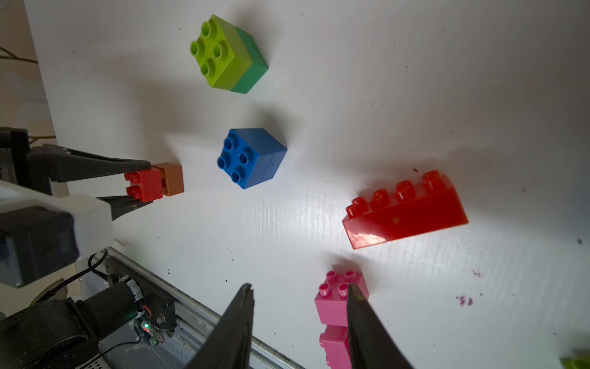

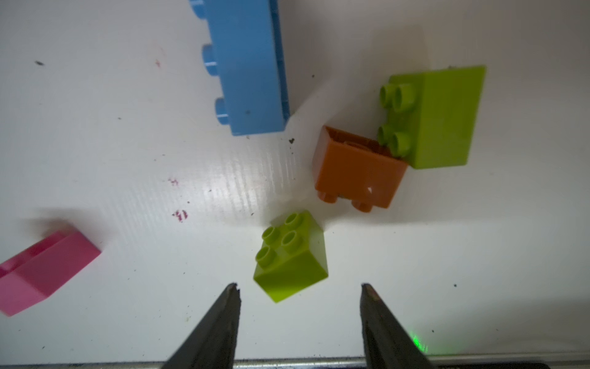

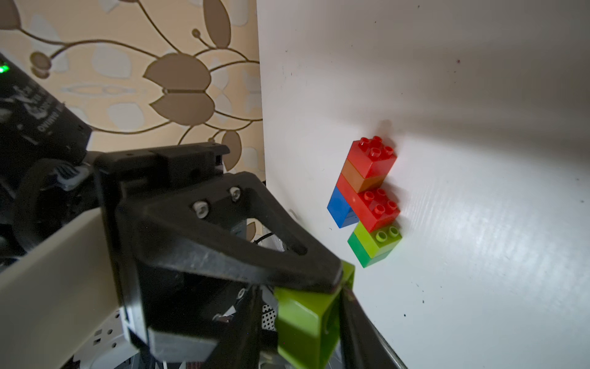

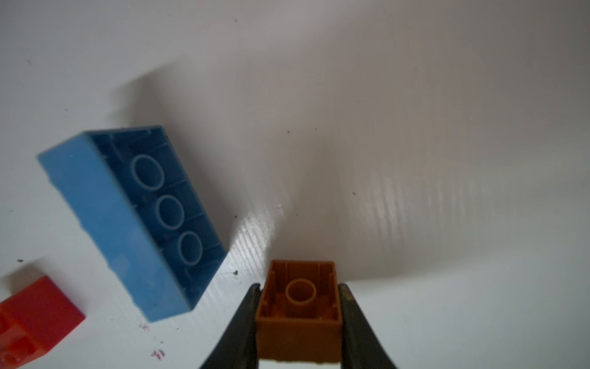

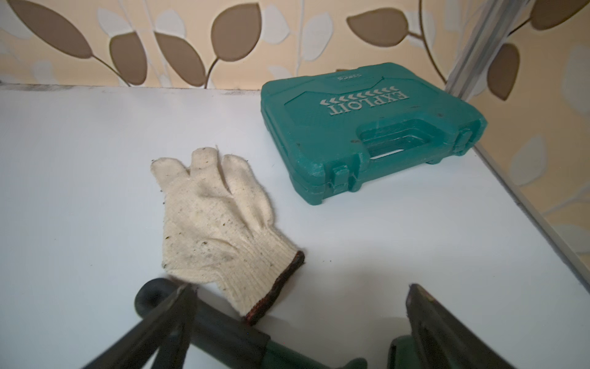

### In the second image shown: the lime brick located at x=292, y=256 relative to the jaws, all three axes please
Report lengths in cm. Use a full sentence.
To touch the lime brick located at x=292, y=256, the robot must shift its gripper 0.4 centimetres to the left, 1.6 centimetres up and 0.9 centimetres forward.

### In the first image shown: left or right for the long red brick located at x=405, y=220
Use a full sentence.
The lateral correction needed for the long red brick located at x=405, y=220 is to the right.

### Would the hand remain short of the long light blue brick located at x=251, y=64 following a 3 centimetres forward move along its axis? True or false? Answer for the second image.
false

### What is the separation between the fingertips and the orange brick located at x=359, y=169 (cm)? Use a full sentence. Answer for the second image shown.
The Euclidean distance from the gripper fingertips to the orange brick located at x=359, y=169 is 6.1 centimetres.

